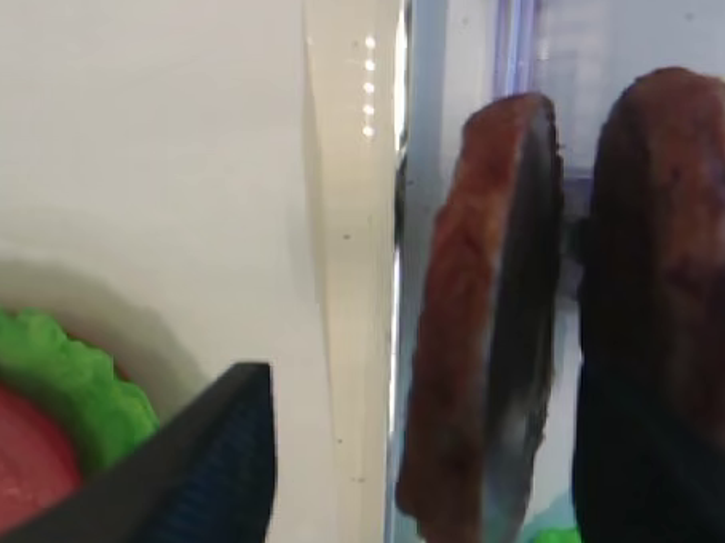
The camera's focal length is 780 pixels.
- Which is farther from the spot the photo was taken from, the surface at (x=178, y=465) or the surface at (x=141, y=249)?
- The surface at (x=141, y=249)
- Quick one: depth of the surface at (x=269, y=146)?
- 20.5 cm
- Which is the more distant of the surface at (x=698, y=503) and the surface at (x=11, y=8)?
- The surface at (x=11, y=8)
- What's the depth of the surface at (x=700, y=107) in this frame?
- 12.6 cm
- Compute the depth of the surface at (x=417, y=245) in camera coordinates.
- 20.7 cm
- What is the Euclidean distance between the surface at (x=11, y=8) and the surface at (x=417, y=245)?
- 11.8 cm
